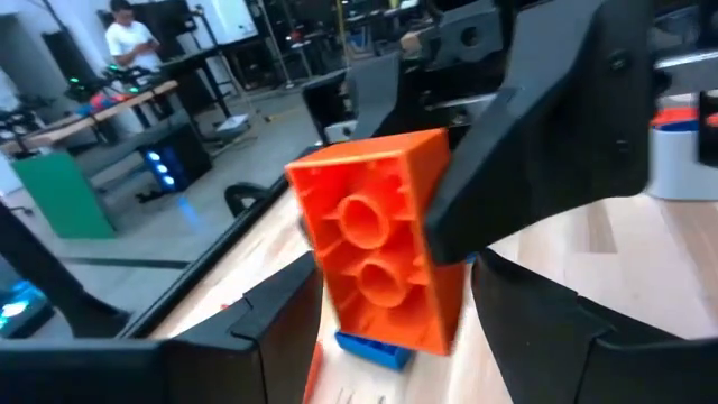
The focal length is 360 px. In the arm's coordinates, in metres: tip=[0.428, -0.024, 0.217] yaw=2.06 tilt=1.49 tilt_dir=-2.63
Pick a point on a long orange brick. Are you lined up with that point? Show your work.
Long orange brick: at (381, 242)
Where the gripper would land if lowered straight down: (395, 268)
Gap right in the picture ≈ 0.000 m
Gap up in the picture ≈ -0.021 m (measured in the arm's xy plane; from this camera angle, the point appears above the landing spot)
Picture right, in the arm's axes = (cos(yaw), sin(yaw)) = (cos(2.06), sin(2.06)) = (-0.470, 0.883)
Picture up, in the arm's axes = (-sin(yaw), cos(yaw)) = (-0.883, -0.470)
Move = gap right * picture right + gap up * picture up = 0.000 * (-0.470, 0.883) + (-0.021) * (-0.883, -0.470) = (0.019, 0.010) m
Target = tip + move = (0.428, -0.024) + (0.019, 0.010) = (0.447, -0.014) m
Distance to move = sqrt(0.019^2 + 0.010^2) = 0.021 m
Lined up (within 0.02 m)? 0.021 >= 0.02, so no
